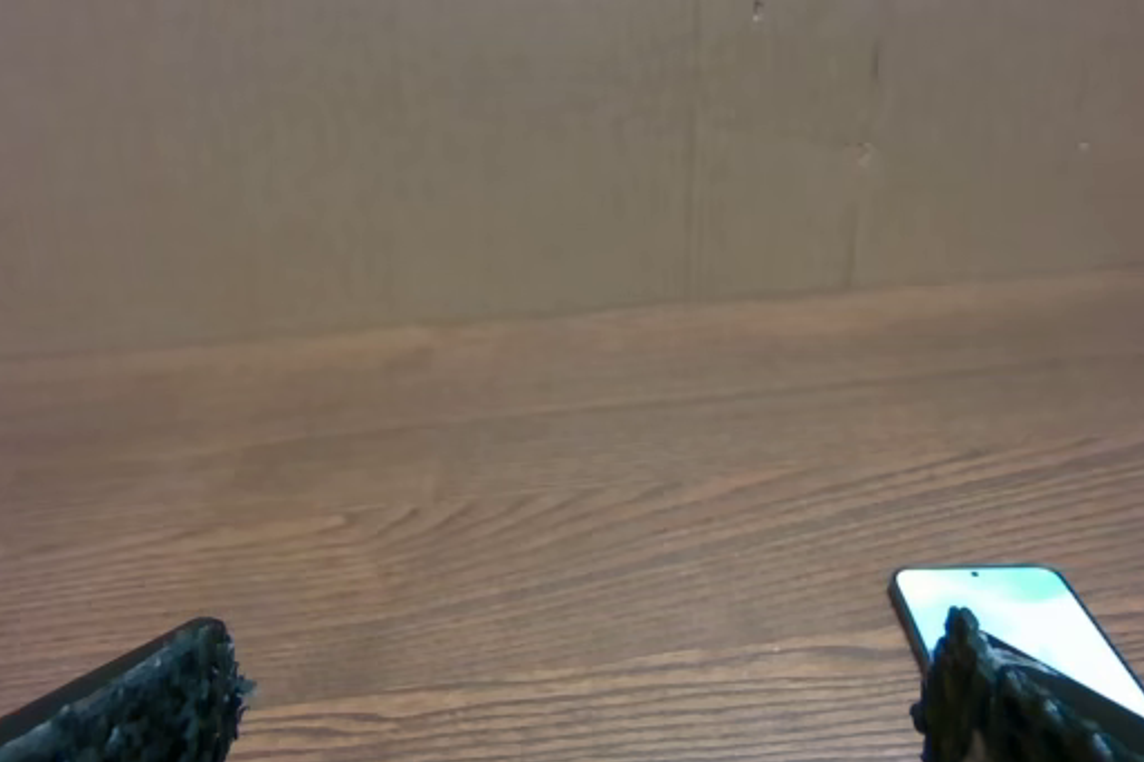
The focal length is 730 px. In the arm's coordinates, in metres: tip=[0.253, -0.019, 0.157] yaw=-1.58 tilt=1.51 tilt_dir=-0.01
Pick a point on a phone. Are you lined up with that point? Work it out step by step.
Phone: pixel (1022, 599)
Going straight down, the gripper lands: below the image
Offset right in the image ≈ 0.182 m
Offset up in the image ≈ 0.163 m
Image right, in the arm's axes = (cos(yaw), sin(yaw)) = (cos(-1.58), sin(-1.58)) = (-0.009, -1.000)
Image up, in the arm's axes = (-sin(yaw), cos(yaw)) = (1.000, -0.009)
Move = offset right · image right + offset up · image up = 0.182 · (-0.009, -1.000) + 0.163 · (1.000, -0.009) = (0.161, -0.183) m
Goal = tip + move = (0.253, -0.019) + (0.161, -0.183) = (0.414, -0.202) m
Length of the move = √(0.161² + (-0.183)²) = 0.244 m
Lined up (within 0.02 m)? 0.244 ≥ 0.02, so no
